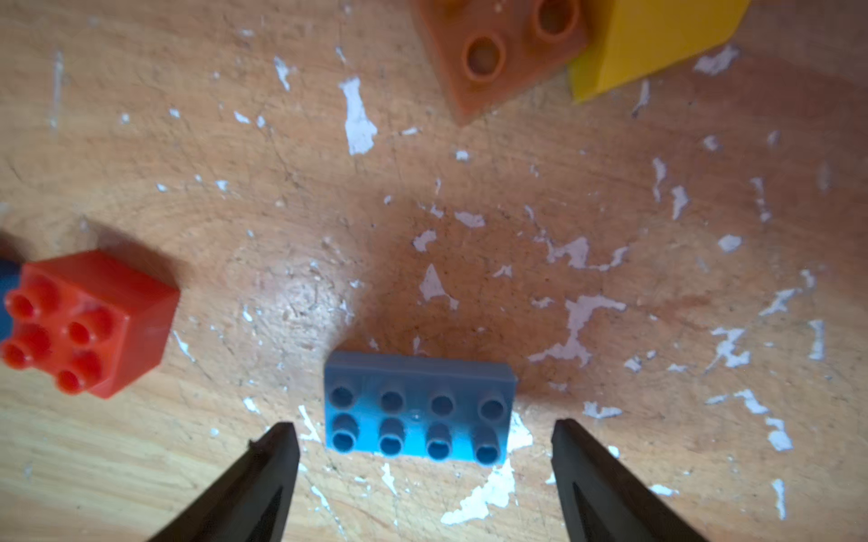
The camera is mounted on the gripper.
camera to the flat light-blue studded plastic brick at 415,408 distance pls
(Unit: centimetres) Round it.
10 cm.

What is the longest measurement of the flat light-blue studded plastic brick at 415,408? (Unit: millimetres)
61 mm.

